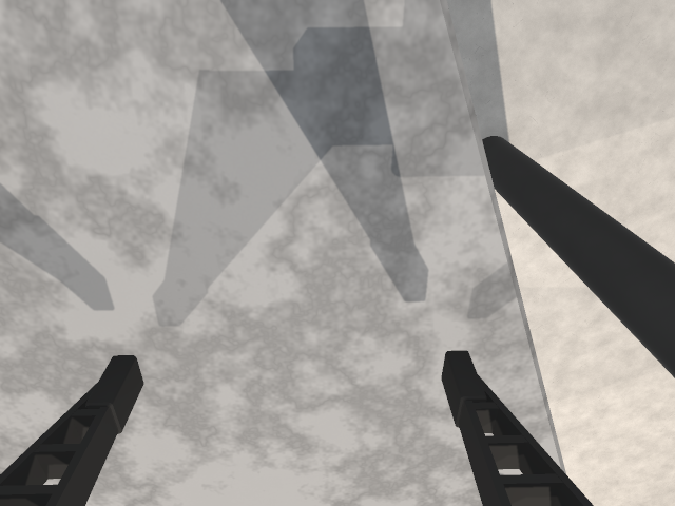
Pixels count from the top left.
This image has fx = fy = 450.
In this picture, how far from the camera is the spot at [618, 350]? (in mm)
1346 mm
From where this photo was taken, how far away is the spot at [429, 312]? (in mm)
146 mm
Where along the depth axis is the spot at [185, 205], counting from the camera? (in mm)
125 mm
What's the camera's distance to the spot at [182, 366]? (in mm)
153 mm
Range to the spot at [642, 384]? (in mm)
1419 mm
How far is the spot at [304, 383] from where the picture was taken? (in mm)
158 mm
